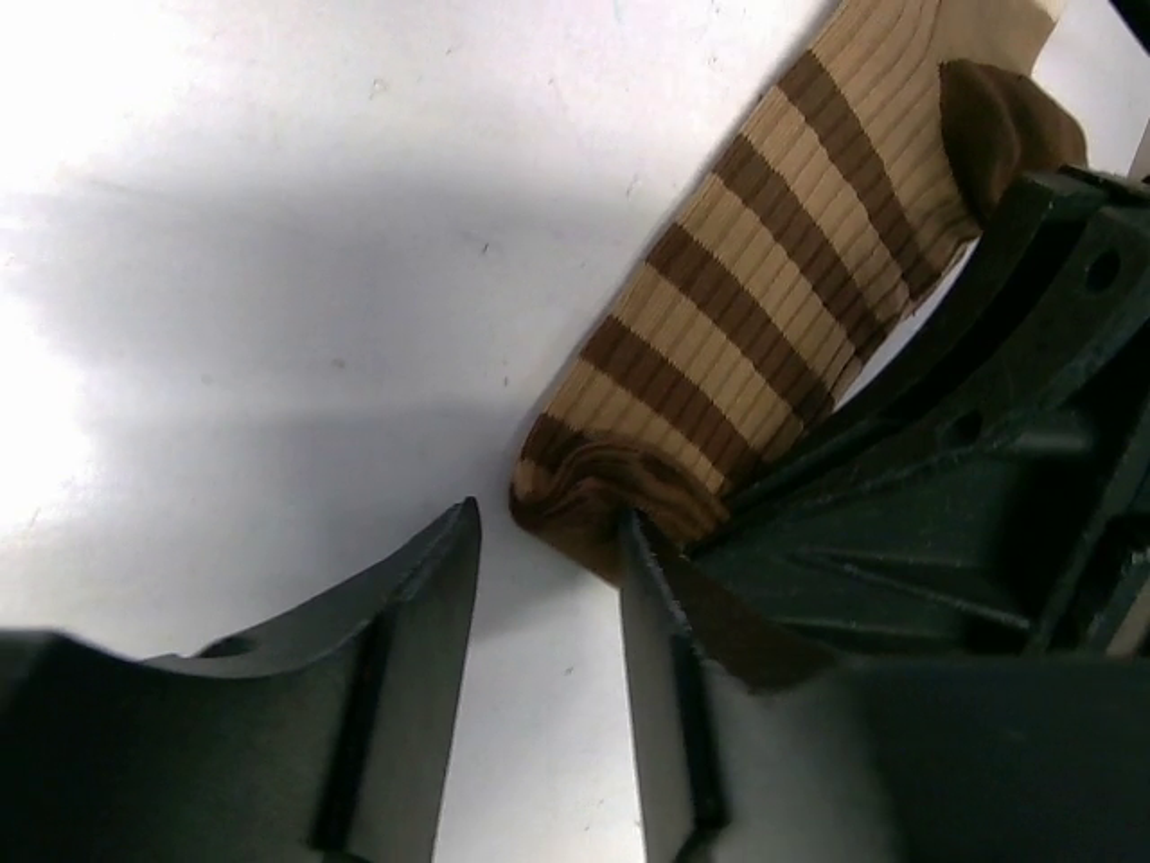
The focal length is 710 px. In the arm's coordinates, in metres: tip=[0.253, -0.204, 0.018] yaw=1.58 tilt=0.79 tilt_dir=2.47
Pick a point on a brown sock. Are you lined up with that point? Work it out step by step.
Brown sock: at (829, 216)
Spot straight below the gripper: (533, 511)
Offset right in the picture ≈ 0.082 m
Offset up in the picture ≈ 0.062 m
Picture right, in the arm's axes = (cos(yaw), sin(yaw)) = (cos(1.58), sin(1.58)) = (-0.009, 1.000)
Picture up, in the arm's axes = (-sin(yaw), cos(yaw)) = (-1.000, -0.009)
Move = offset right × picture right + offset up × picture up = 0.082 × (-0.009, 1.000) + 0.062 × (-1.000, -0.009) = (-0.063, 0.081) m
Target = tip + move = (0.253, -0.204) + (-0.063, 0.081) = (0.190, -0.123) m
Length of the move = √((-0.063)² + 0.081²) = 0.103 m
Lined up (within 0.02 m)? 0.103 ≥ 0.02, so no
